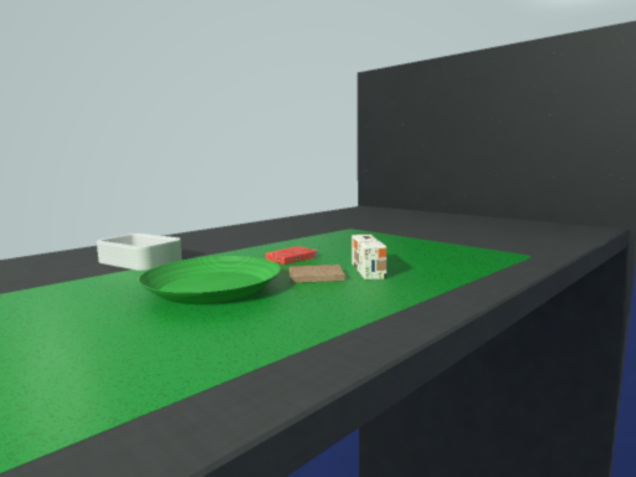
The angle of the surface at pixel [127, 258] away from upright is 0°.
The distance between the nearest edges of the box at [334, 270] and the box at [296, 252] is 3.9 cm.
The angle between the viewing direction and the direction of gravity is 79°.
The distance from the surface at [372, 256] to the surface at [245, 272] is 13.5 cm.
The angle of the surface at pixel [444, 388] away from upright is 0°.
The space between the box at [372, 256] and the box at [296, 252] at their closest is 5.6 cm.
